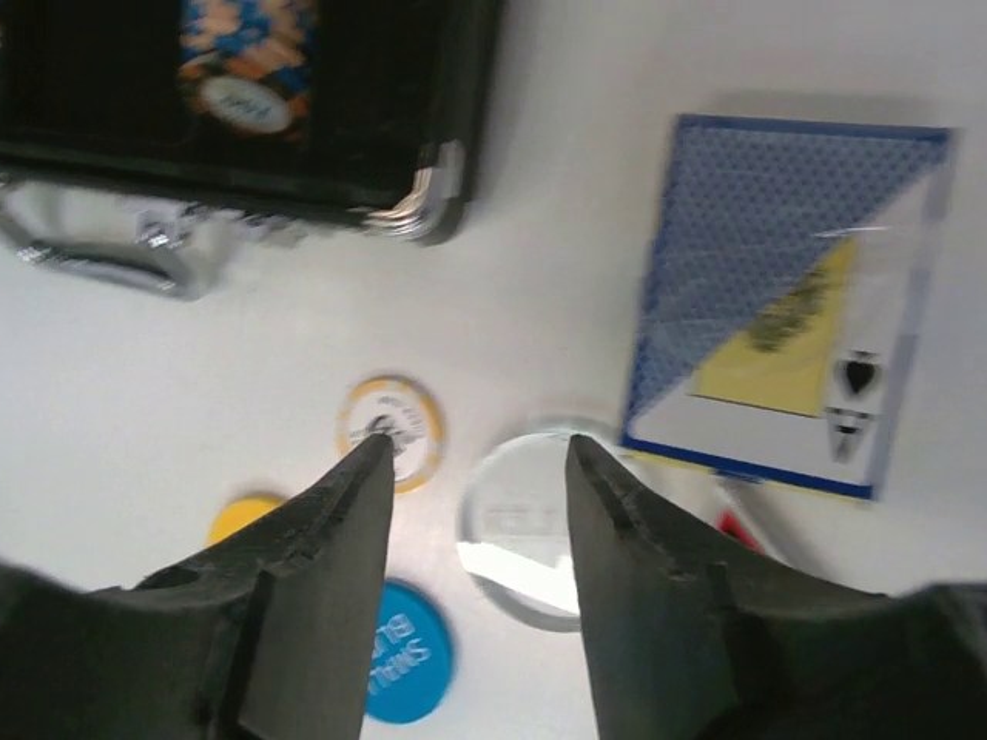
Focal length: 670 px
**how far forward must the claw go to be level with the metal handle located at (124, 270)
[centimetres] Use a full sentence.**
The metal handle located at (124, 270) lies ahead of the gripper tips, along the gripper axis, by 11.2 cm.

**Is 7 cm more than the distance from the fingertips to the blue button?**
No.

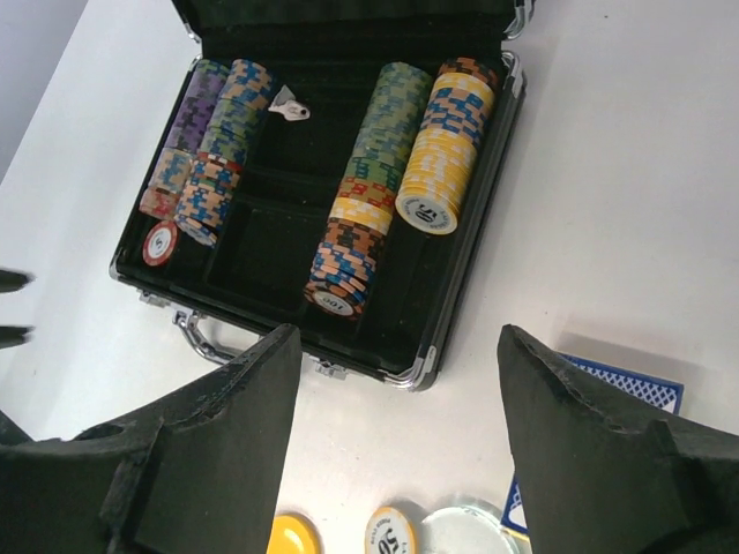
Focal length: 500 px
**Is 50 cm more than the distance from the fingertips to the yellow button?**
Yes.

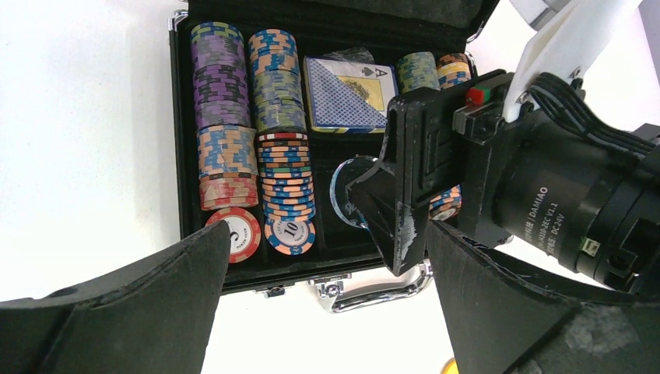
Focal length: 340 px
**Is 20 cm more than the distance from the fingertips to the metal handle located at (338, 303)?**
Yes.

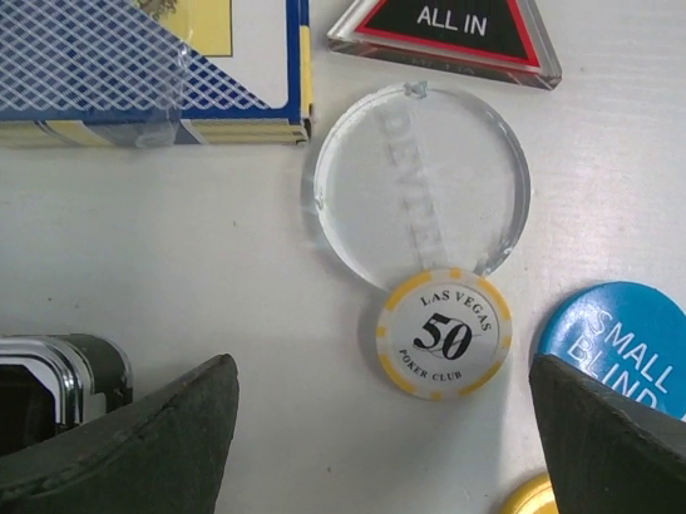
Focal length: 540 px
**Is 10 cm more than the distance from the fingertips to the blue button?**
Yes.

